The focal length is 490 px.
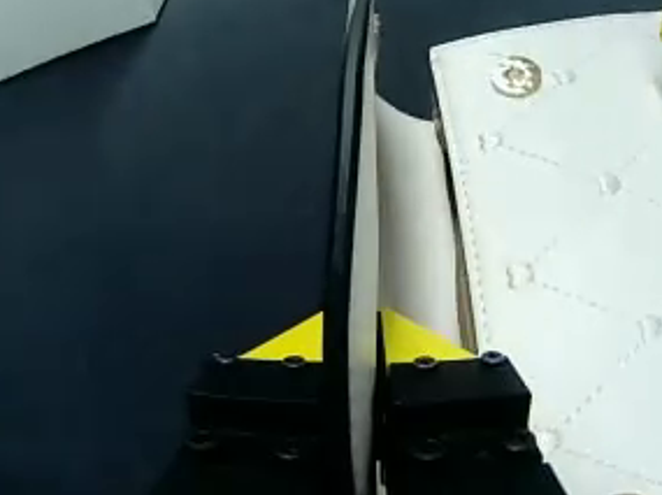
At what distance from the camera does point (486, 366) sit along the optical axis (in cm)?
9.1

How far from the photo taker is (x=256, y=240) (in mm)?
241

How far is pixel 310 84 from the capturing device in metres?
0.284

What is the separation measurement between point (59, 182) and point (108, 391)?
0.165 meters

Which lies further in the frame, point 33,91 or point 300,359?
point 33,91

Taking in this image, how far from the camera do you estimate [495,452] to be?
75 millimetres

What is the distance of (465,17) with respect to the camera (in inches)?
10.90

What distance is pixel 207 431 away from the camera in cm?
8.4

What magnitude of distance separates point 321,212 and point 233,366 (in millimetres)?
148

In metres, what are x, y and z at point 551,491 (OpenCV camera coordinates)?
(0.032, 0.039, 0.064)

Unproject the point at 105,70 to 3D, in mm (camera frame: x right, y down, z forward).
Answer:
(-193, -139, 364)

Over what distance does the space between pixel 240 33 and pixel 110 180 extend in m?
0.143

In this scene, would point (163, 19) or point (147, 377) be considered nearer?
point (147, 377)

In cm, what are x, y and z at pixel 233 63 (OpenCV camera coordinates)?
(-6.8, -12.3, 31.6)

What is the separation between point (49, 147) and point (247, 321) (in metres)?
0.236

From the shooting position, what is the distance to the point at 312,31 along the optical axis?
309 mm

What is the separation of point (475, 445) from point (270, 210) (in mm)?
185

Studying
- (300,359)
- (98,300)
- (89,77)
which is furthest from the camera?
(89,77)

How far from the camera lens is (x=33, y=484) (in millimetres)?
204

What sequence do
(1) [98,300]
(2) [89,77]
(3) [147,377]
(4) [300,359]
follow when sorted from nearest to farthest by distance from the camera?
1. (4) [300,359]
2. (3) [147,377]
3. (1) [98,300]
4. (2) [89,77]

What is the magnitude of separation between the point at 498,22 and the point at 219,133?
7.31 inches

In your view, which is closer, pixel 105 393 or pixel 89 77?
pixel 105 393

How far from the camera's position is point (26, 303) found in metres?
0.263
